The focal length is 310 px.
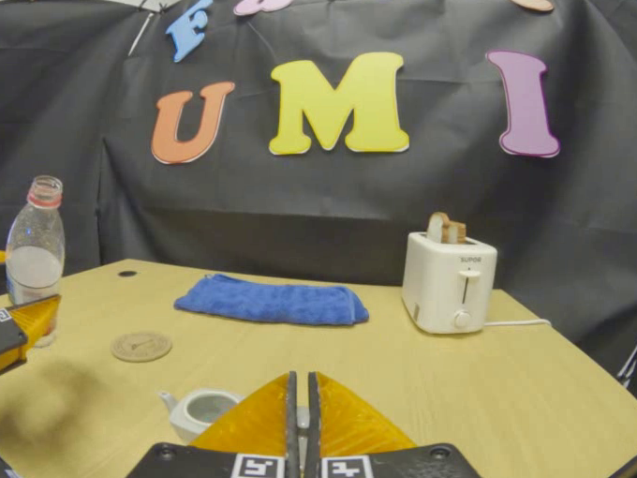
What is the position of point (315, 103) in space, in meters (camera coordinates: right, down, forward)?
(-0.003, -0.413, 0.755)

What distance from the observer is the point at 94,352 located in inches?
12.73

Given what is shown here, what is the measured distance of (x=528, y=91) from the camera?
51.7 cm

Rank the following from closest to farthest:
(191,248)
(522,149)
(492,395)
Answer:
(492,395) → (522,149) → (191,248)

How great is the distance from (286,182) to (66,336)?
25.93 inches

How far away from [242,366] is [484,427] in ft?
0.99

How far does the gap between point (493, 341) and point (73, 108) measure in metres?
1.66

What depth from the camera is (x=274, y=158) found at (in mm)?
818

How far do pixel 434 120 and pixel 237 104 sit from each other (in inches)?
23.00

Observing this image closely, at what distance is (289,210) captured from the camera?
804 mm

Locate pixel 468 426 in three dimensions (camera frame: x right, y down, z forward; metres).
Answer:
(0.157, 0.208, 0.227)

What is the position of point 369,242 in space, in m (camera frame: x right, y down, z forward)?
(0.126, 0.007, 0.748)

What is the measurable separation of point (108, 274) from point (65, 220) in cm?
52.9

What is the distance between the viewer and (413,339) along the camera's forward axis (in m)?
0.46

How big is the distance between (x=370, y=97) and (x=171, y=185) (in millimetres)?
702

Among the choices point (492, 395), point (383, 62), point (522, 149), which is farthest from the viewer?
point (383, 62)

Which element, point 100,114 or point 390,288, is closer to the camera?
point 390,288

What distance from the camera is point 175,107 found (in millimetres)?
955

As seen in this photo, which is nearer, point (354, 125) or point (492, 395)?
point (492, 395)

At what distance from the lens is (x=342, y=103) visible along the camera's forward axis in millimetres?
727

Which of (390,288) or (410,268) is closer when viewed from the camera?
(410,268)

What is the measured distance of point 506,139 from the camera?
0.57 m

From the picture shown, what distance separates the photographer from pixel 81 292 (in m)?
0.57
